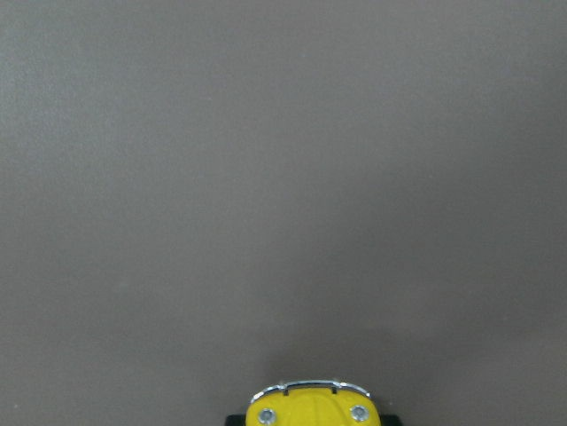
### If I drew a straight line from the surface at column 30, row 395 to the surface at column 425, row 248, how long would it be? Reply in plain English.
Roughly 17.6 cm in a straight line.

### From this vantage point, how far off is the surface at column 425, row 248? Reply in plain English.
Estimated at 17.9 cm.

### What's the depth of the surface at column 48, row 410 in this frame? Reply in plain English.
Its depth is about 16.6 cm.

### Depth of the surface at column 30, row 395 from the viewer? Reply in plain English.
About 16.7 cm.

